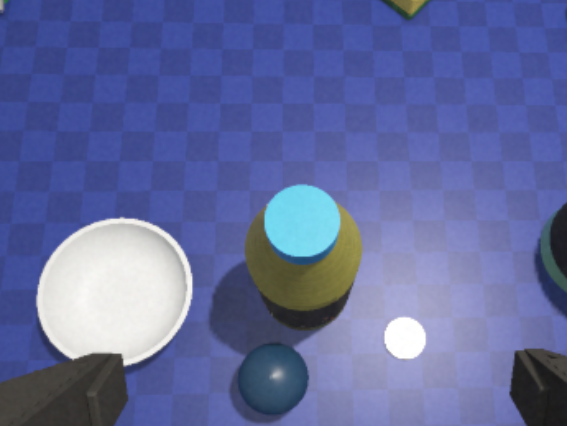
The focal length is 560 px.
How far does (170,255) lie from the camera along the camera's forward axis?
1.131ft

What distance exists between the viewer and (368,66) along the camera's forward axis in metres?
0.40

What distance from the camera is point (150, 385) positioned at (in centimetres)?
33.3

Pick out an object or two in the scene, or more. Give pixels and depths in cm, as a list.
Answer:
- bowl (115, 290): 34.9 cm
- bottle (303, 245): 21.7 cm
- ball (273, 379): 29.2 cm
- coin (405, 338): 33.2 cm

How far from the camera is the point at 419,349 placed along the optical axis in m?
0.33

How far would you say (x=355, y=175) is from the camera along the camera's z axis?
0.37 meters

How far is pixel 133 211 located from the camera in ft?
1.21

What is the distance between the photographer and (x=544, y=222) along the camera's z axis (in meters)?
0.35
